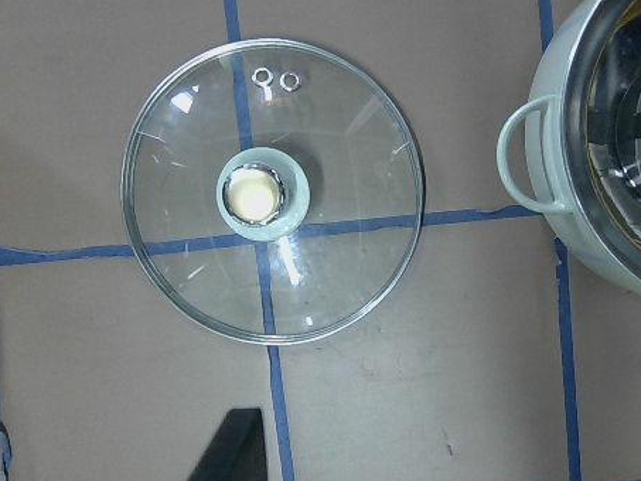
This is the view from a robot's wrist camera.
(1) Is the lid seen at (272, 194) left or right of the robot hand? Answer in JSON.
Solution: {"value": "left"}
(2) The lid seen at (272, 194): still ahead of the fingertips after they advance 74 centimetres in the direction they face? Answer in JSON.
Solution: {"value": false}
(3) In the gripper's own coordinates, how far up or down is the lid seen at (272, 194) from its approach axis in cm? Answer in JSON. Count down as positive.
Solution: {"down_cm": -2.4}
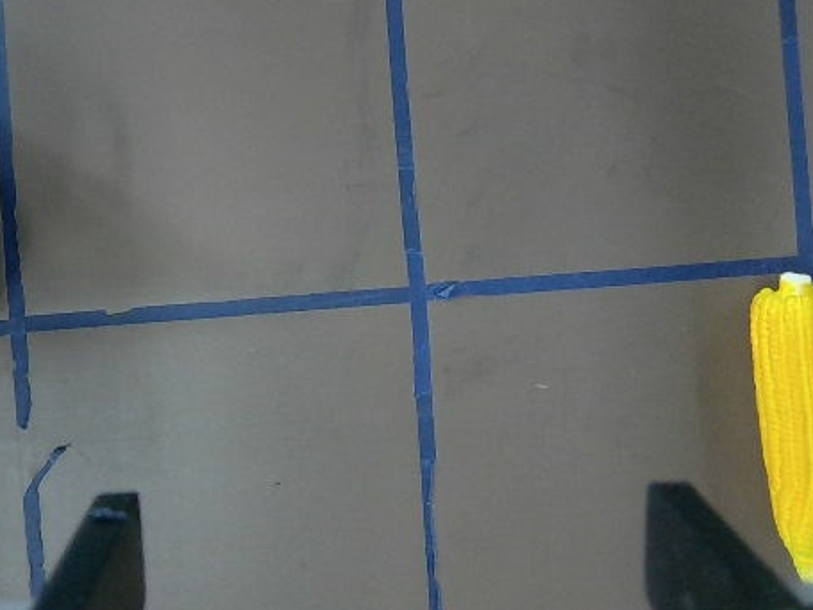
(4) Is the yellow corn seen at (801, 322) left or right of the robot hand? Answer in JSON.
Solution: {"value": "right"}
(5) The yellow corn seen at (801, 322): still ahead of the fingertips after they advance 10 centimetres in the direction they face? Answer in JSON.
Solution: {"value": true}
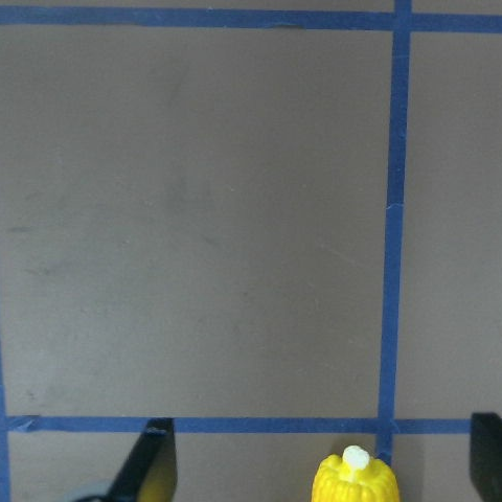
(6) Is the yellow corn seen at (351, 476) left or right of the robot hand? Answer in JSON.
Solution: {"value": "right"}
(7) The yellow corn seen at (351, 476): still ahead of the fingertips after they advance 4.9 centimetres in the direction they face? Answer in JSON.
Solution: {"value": true}
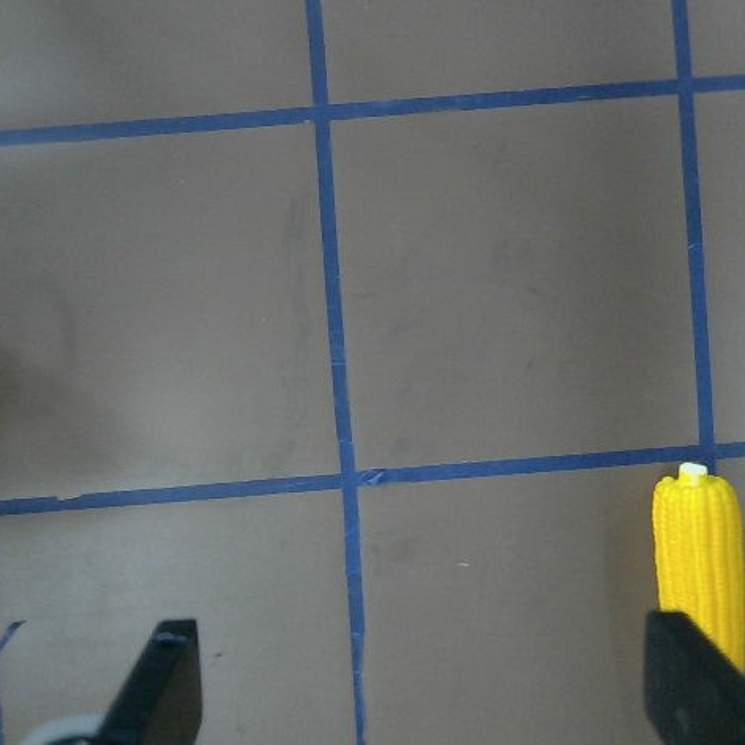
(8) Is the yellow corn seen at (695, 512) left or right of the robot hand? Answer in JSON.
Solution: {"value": "right"}
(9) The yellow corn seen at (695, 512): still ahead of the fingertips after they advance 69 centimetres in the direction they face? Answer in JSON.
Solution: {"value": false}
